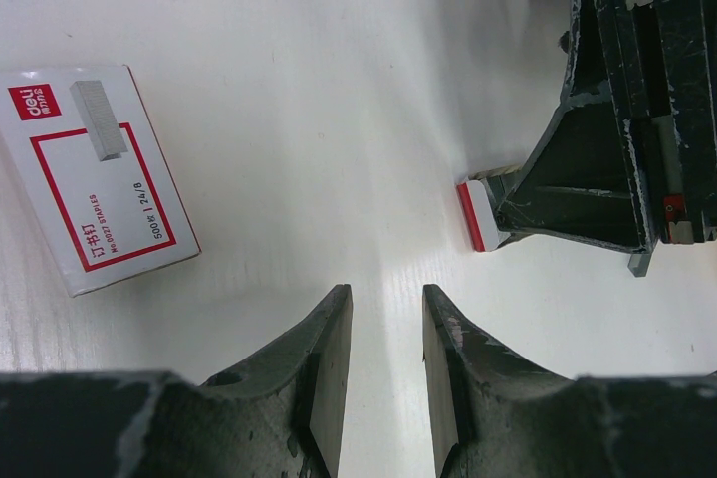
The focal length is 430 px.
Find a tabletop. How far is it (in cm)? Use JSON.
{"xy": [292, 119], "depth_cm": 18.6}
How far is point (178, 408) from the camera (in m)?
0.035
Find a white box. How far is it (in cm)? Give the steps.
Location: (88, 179)
Endpoints: (51, 67), (136, 274)
Span in pixels = √((136 − 51)² + (274 − 67)²) = 224 px
Real span ≈ 6.8 cm
Depth = focal length × real span ÷ span in pixels = 430 × 6.8 ÷ 224 = 13.1 cm
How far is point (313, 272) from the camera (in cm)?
18.2
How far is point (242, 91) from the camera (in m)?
0.175
